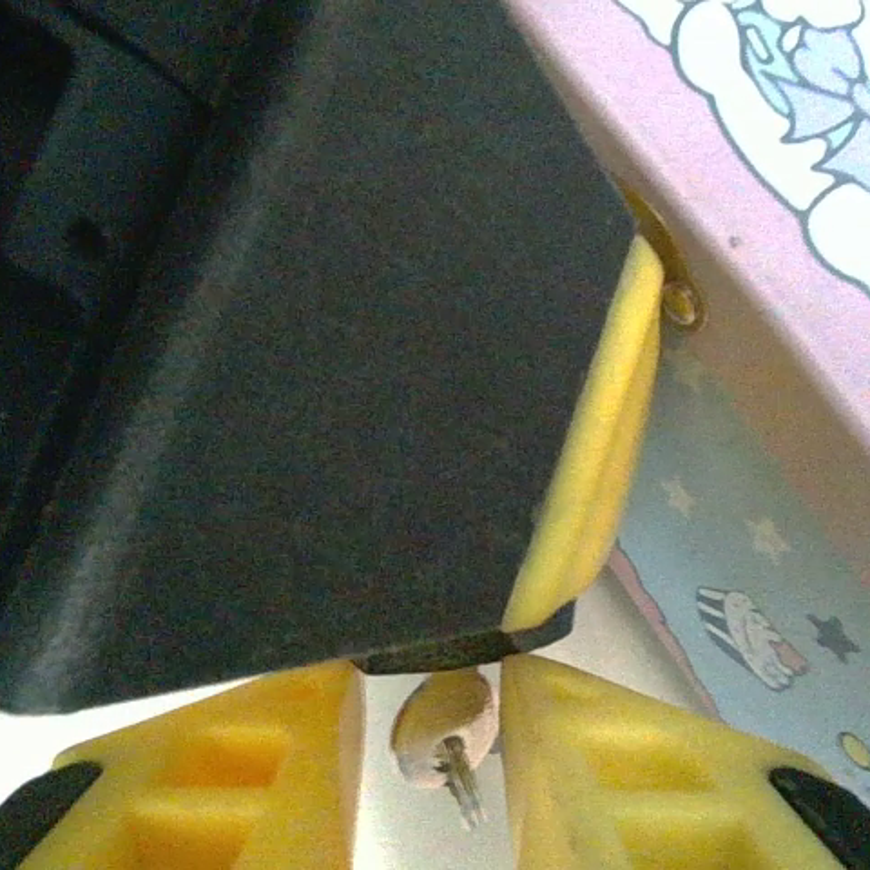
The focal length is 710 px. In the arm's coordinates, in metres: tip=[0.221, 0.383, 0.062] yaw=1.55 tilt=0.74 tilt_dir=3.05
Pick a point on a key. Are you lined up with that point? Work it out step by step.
Key: at (450, 734)
Spot straight below the gripper: (432, 690)
Error right in the image ≈ 0.002 m
Error up in the image ≈ -0.005 m
Image right, in the arm's axes = (cos(yaw), sin(yaw)) = (cos(1.55), sin(1.55)) = (0.021, 1.000)
Image up, in the arm's axes = (-sin(yaw), cos(yaw)) = (-1.000, 0.021)
Move = error right · image right + error up · image up = 0.002 · (0.021, 1.000) + (-0.005) · (-1.000, 0.021) = (0.005, 0.002) m
Goal = tip + move = (0.221, 0.383) + (0.005, 0.002) = (0.226, 0.385) m
Length of the move = √(0.005² + 0.002²) = 0.005 m
Lined up (within 0.02 m)? 0.005 < 0.02, so yes
